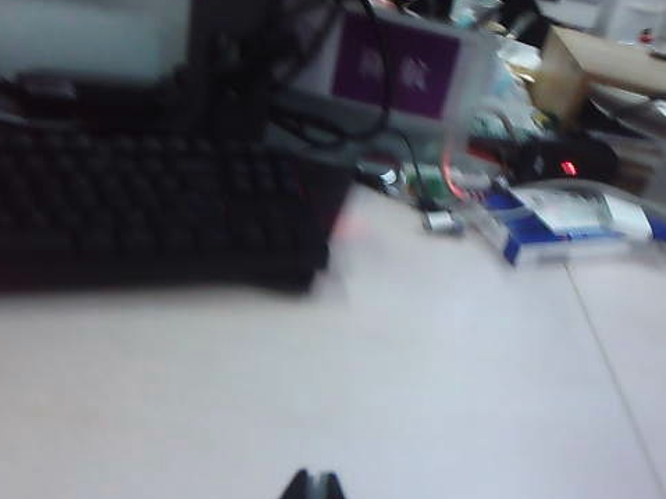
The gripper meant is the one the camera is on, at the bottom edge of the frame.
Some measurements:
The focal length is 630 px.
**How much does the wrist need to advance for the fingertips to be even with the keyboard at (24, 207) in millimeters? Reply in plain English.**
Along the gripper's pointing direction, the keyboard at (24, 207) lies ahead of the fingertips by 298 mm.

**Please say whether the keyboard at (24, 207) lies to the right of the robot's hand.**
no

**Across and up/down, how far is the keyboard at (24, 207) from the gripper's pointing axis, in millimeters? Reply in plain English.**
To center the keyboard at (24, 207) on the tool axis, the gripper moves 222 mm to the left and 107 mm down.

